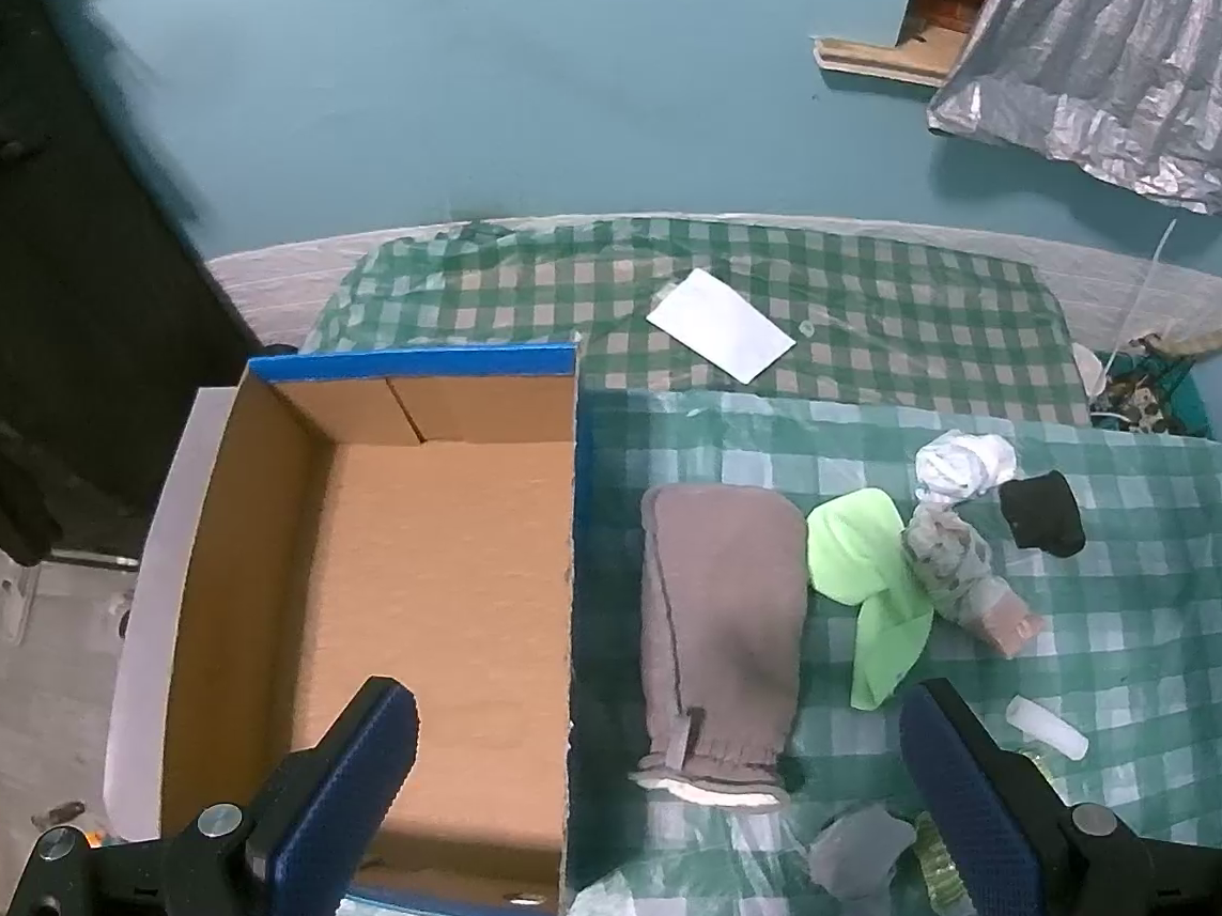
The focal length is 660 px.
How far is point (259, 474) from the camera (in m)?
0.38
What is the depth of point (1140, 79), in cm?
53.8
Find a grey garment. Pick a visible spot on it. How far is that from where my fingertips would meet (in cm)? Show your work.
Where the fingertips would meet: at (654, 670), depth ≈ 13.1 cm
Grey garment: at (725, 625), depth ≈ 36.8 cm
Ahead = object depth − fingertip depth = 36.8 − 13.1 = 23.7 cm
Right of the fingertips ≈ 4.0 cm
Down from the fingertips ≈ 3.7 cm
Total distance = √(ahead² + right² + down²) = √(23.7² + 4.0² + 3.7²) = 24.3 cm
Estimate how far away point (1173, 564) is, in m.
0.42
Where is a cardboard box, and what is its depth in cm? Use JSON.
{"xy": [404, 593], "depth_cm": 40.8}
